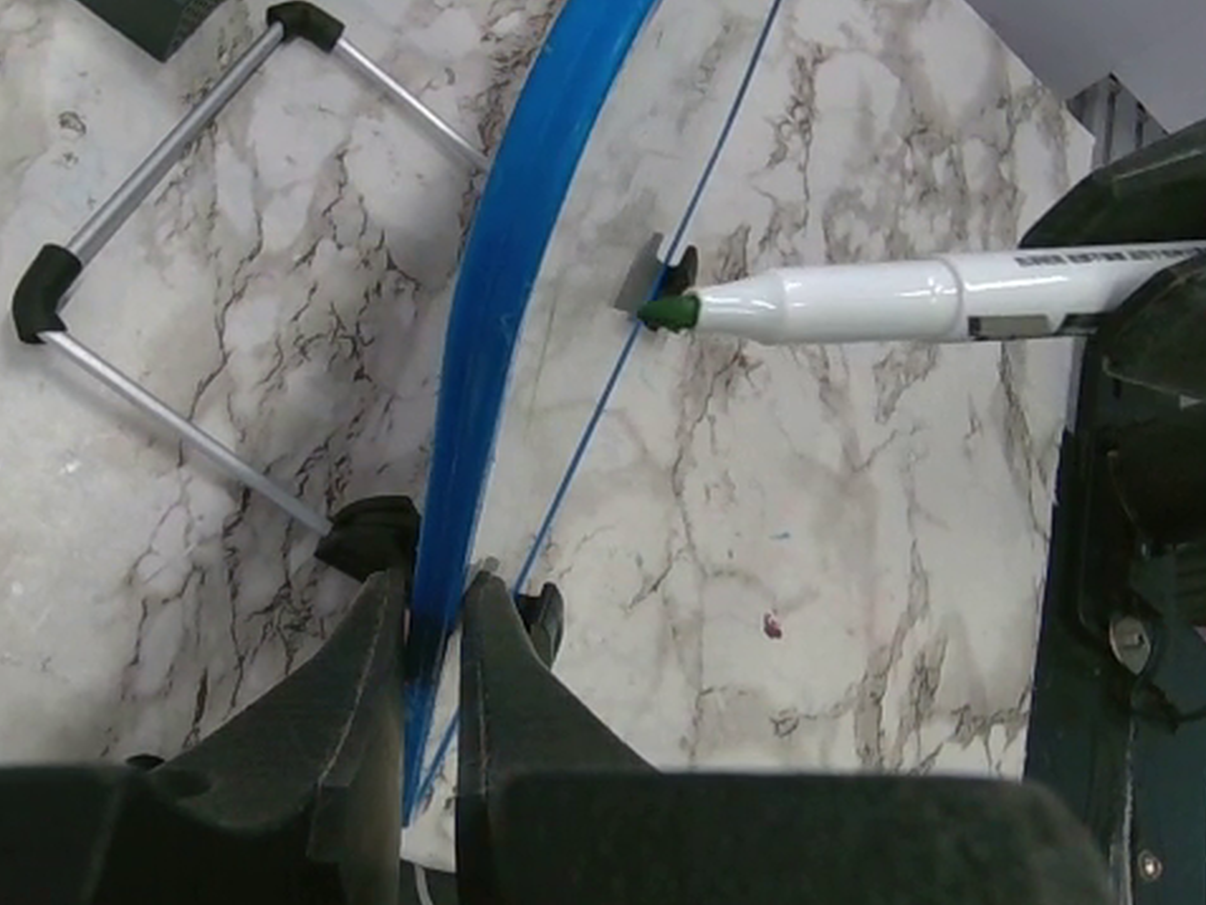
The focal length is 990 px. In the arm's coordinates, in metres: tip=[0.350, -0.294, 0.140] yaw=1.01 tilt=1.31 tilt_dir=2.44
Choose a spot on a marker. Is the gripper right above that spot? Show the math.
Marker: at (1040, 291)
Where the gripper would land: (228, 718)
Offset right in the picture ≈ 0.032 m
Offset up in the picture ≈ 0.018 m
Picture right, in the arm's axes = (cos(yaw), sin(yaw)) = (cos(1.01), sin(1.01)) = (0.532, 0.847)
Picture up, in the arm's axes = (-sin(yaw), cos(yaw)) = (-0.847, 0.532)
Move = offset right × picture right + offset up × picture up = 0.032 × (0.532, 0.847) + 0.018 × (-0.847, 0.532) = (0.002, 0.037) m
Goal = tip + move = (0.350, -0.294) + (0.002, 0.037) = (0.352, -0.257) m
Distance to move = √(0.002² + 0.037²) = 0.037 m
Lined up (within 0.02 m)? 0.037 ≥ 0.02, so no
